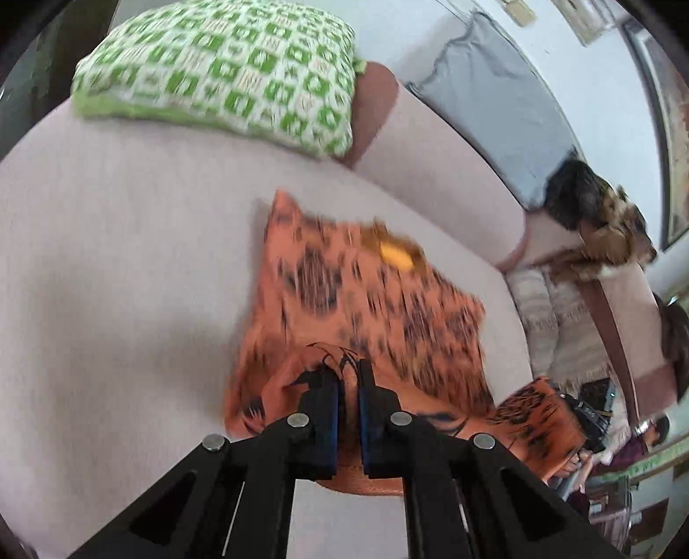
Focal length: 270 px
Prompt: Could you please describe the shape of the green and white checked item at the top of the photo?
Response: It is a plump, roughly rectangular pillow shape with rounded corners.

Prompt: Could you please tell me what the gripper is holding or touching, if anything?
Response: The gripper is holding part of an orange cloth with a dark printed pattern.

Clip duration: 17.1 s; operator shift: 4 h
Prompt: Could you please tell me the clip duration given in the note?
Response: 17.1 s

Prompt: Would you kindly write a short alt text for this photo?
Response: A black gripper handles a patterned orange cloth on a pale sofa, with a cushion and other fabrics nearby.

Prompt: Give me the depth of the surface at (525, 196). Use inches. Roughly is fine. Say it as you would aloud.
Response: Thirty inches.

